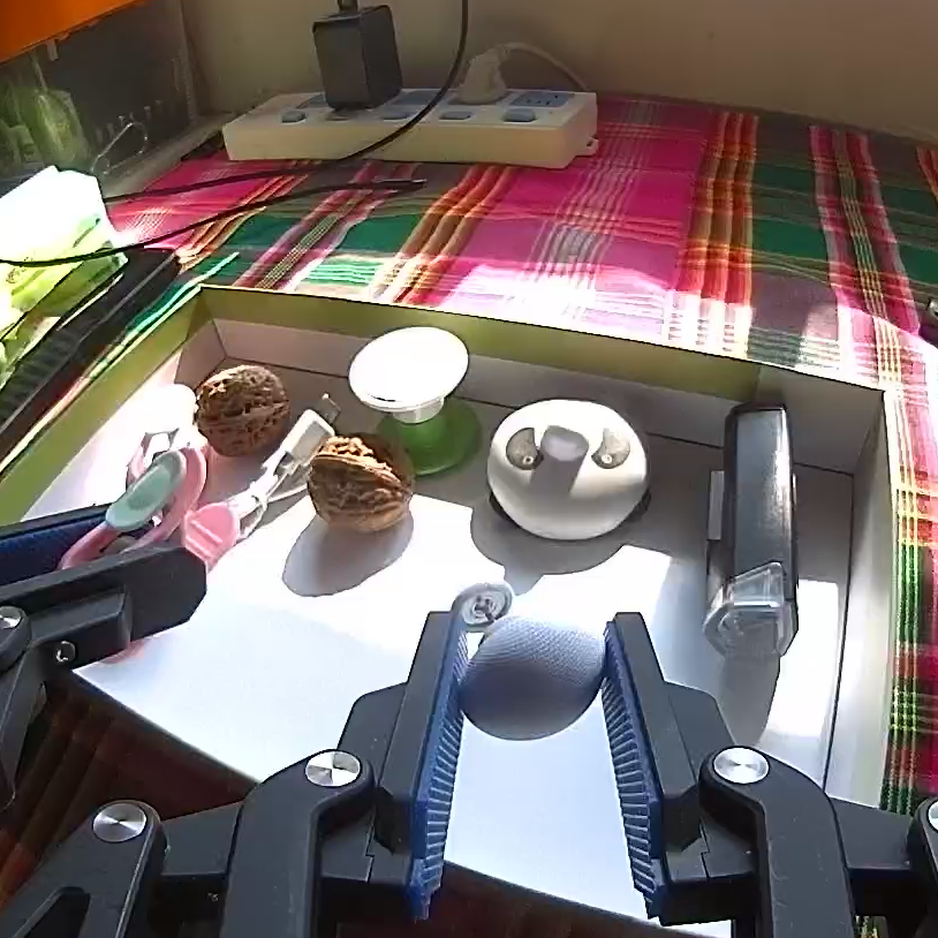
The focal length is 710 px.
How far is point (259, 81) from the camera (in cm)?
53.5
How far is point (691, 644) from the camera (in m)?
0.168
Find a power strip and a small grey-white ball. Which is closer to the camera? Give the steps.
Power strip: at (541, 130), depth ≈ 36.4 cm
Small grey-white ball: at (534, 676), depth ≈ 10.3 cm
Compare the depths: 10.3 < 36.4
Closer: small grey-white ball
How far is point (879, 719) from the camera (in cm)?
11.7
